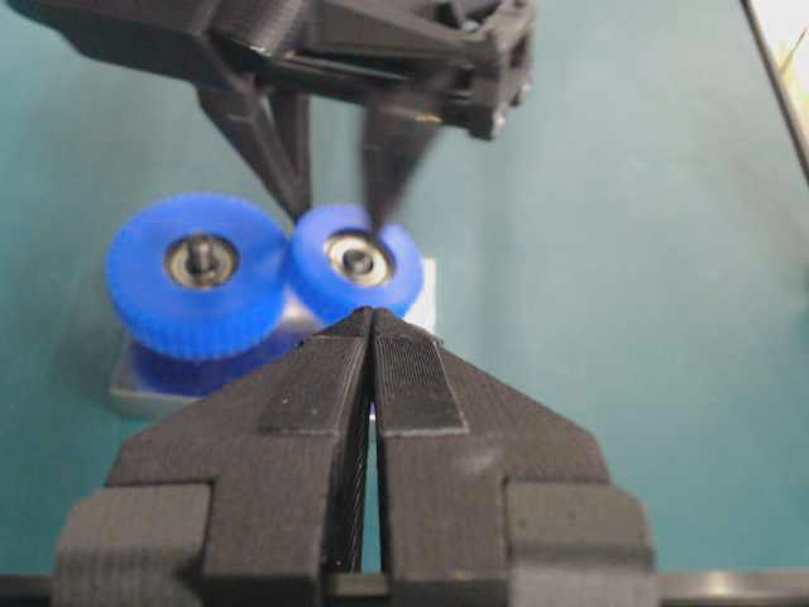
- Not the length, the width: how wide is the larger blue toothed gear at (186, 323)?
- 7.7 centimetres
